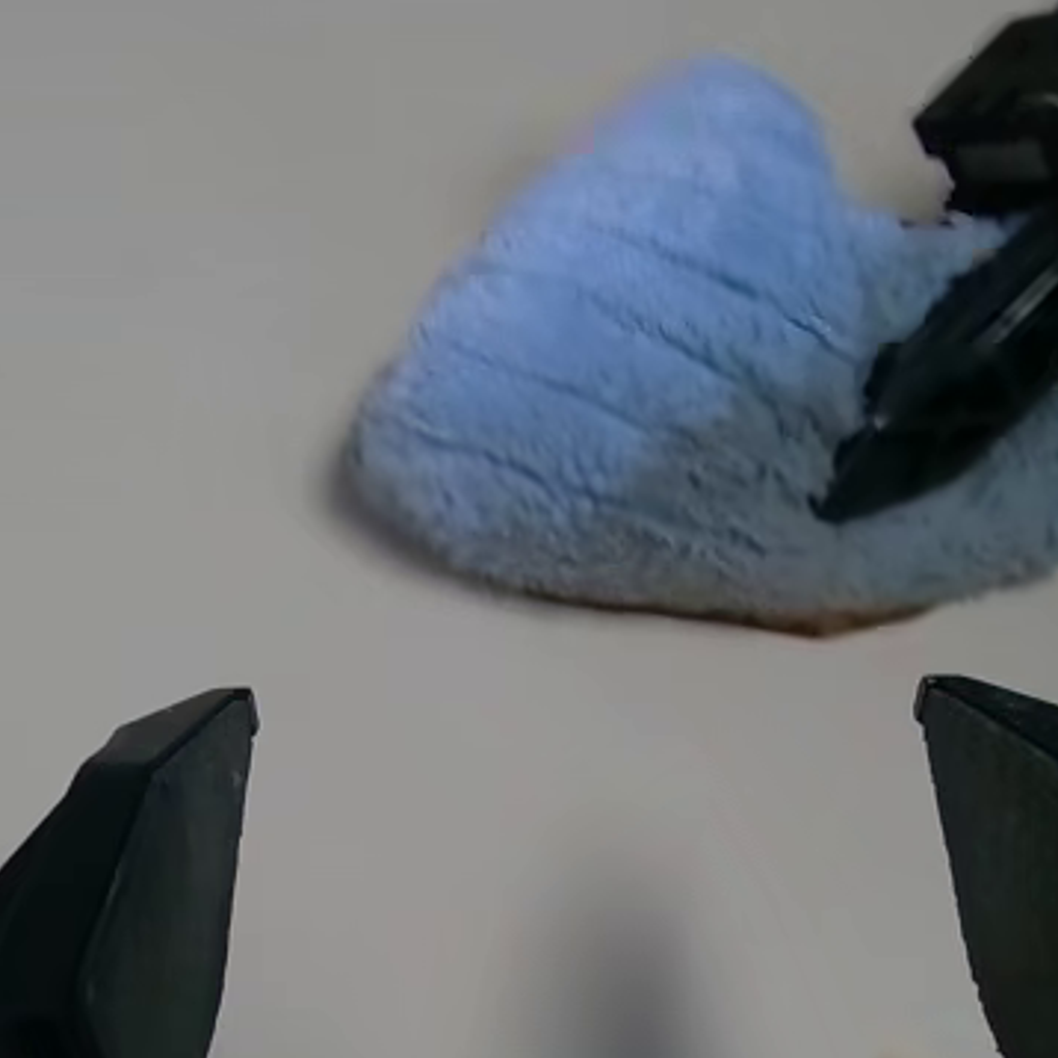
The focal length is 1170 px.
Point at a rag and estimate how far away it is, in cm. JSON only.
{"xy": [607, 421], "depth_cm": 20.3}
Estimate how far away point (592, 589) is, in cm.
21.7
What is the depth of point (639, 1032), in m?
0.167
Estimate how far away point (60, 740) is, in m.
0.173
